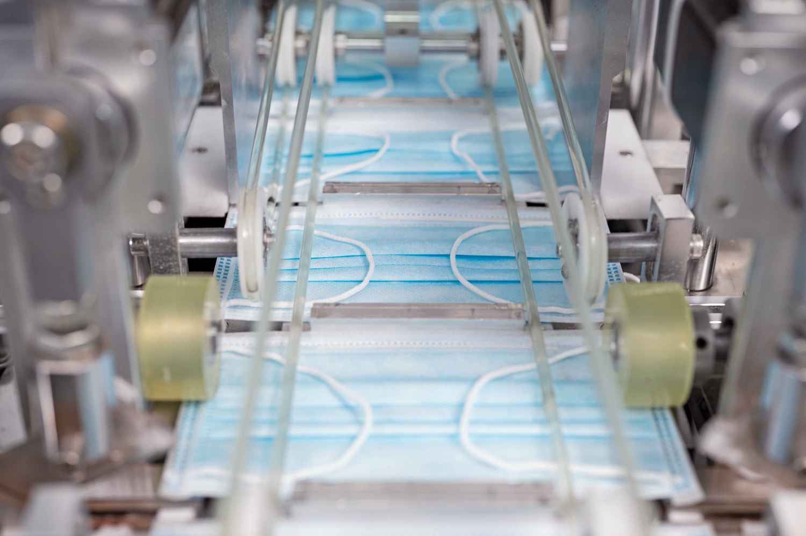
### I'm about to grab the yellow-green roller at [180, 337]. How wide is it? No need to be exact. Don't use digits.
twenty-nine millimetres

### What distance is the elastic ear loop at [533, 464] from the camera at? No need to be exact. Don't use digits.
five hundred eighty-six millimetres

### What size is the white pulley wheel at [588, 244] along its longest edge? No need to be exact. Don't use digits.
forty-three millimetres

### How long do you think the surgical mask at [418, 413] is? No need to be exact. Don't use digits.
one hundred eighty-two millimetres

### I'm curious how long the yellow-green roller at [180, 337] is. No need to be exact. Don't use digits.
forty-five millimetres

